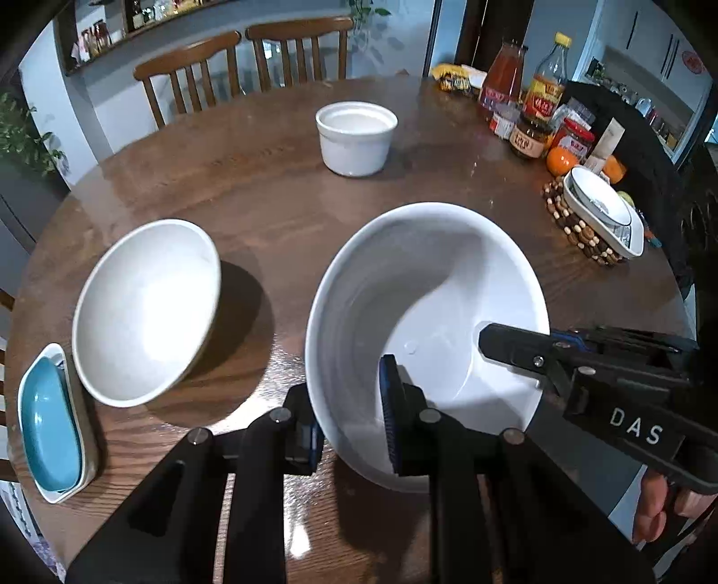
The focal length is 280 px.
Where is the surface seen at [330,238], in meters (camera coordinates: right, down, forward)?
(-0.026, -0.047, 0.232)

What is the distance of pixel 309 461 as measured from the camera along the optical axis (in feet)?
0.222

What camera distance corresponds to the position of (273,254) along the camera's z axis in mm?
221

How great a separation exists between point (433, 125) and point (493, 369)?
1.258 feet

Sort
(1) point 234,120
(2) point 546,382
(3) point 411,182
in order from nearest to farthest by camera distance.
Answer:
(2) point 546,382 < (3) point 411,182 < (1) point 234,120

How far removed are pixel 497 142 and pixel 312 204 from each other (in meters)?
0.331

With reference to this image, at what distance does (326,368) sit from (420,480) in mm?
58

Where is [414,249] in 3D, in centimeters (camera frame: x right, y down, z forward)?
(2.4, -2.0, 12.3)

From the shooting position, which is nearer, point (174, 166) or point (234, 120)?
point (174, 166)

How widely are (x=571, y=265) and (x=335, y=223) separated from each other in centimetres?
26.2

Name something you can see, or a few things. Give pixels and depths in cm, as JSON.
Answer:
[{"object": "large white ceramic bowl", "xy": [426, 315], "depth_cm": 13.9}]

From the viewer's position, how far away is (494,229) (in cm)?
10.6

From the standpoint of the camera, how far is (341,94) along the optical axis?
407mm

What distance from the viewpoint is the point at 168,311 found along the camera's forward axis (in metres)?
0.188

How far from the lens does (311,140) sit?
314mm

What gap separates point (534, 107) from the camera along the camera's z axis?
0.333 m

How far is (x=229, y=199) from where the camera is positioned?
25.4 centimetres

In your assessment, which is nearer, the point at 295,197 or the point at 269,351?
the point at 269,351
